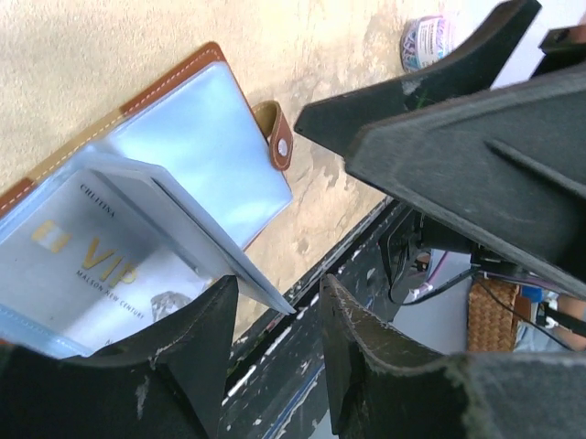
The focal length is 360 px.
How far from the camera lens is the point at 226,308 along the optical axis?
4.58 inches

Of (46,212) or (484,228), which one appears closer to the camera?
(484,228)

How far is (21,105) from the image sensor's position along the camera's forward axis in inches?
4.96

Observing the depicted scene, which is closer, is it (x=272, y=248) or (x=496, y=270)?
(x=272, y=248)

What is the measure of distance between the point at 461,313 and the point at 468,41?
2.141 feet

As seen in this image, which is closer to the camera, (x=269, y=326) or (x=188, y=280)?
(x=188, y=280)

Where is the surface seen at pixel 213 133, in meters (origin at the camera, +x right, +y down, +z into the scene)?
(-0.042, -0.045, 0.180)

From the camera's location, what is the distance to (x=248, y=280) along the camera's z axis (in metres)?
0.150

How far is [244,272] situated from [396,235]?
0.904 feet

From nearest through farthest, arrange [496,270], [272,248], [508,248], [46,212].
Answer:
1. [508,248]
2. [46,212]
3. [272,248]
4. [496,270]

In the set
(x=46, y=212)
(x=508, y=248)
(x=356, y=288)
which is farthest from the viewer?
(x=356, y=288)

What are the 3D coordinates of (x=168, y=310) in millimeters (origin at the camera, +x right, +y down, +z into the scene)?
(-66, 45, 182)

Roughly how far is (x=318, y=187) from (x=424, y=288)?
282 mm

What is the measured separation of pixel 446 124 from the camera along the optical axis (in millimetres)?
86

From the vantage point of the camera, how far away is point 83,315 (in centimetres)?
15.0

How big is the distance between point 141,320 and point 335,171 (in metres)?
0.187

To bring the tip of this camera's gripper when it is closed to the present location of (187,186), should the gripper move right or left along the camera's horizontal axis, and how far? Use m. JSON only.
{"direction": "left", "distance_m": 0.046}

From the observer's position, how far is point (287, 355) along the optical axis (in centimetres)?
27.1

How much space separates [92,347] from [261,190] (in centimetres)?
11.7

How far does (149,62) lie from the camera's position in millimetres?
161

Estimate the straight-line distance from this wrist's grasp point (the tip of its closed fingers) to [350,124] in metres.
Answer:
0.076

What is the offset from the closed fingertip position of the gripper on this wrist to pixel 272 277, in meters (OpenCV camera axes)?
(-0.009, 0.014, 0.102)

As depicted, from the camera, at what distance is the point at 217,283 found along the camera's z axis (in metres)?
0.130

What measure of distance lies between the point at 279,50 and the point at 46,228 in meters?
0.167

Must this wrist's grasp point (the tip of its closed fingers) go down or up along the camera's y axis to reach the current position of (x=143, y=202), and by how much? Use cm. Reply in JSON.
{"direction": "up", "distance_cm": 3.3}

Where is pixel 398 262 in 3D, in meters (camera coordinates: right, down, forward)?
(0.114, 0.046, 0.403)

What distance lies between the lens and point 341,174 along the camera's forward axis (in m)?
0.305
